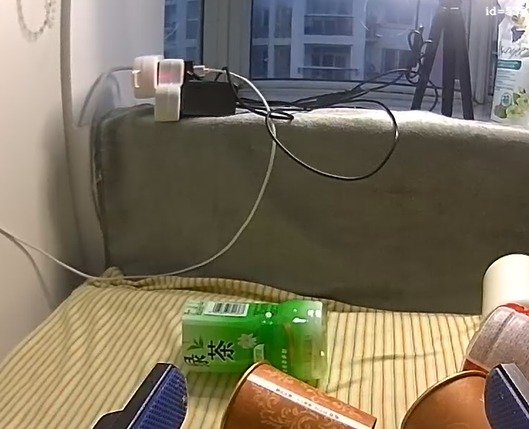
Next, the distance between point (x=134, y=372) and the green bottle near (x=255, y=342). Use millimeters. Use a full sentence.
The direct distance between point (x=134, y=372) and the green bottle near (x=255, y=342) works out to 120 mm.

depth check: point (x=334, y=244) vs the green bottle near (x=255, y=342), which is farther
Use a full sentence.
Of the pair point (x=334, y=244) and the green bottle near (x=255, y=342), the one farther out is point (x=334, y=244).

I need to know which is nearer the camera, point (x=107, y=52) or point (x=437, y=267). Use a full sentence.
Comparing how far point (x=107, y=52) and point (x=437, y=267) are from the camera, the nearer is point (x=437, y=267).

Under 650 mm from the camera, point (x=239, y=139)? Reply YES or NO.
YES.

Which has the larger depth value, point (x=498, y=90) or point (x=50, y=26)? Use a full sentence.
Of point (x=498, y=90) and point (x=50, y=26), the one sitting further away is point (x=498, y=90).

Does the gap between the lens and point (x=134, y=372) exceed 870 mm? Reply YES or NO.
NO.

